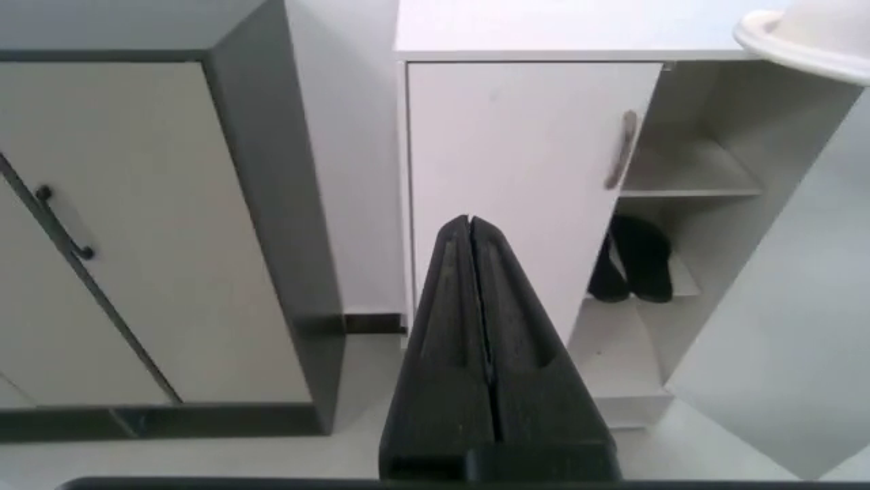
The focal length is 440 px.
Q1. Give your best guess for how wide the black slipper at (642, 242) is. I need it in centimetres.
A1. Somewhere near 9.1 cm.

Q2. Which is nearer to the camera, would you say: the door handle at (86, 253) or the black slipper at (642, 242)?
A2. The door handle is the nearer one.

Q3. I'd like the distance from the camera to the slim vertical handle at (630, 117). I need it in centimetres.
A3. 46.1 cm or so.

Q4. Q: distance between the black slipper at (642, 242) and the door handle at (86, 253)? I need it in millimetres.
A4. They're about 870 mm apart.

